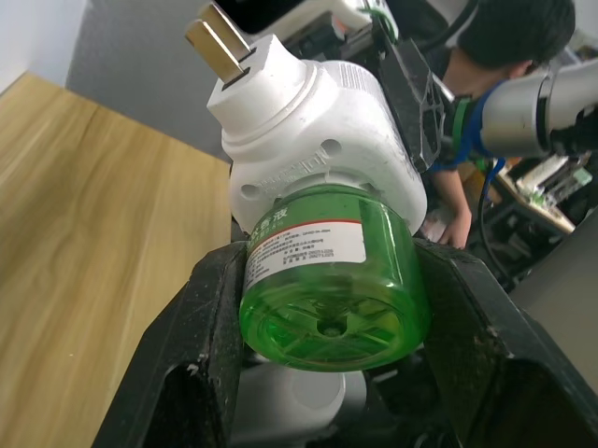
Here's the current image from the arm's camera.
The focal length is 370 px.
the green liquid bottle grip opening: 3.8 centimetres
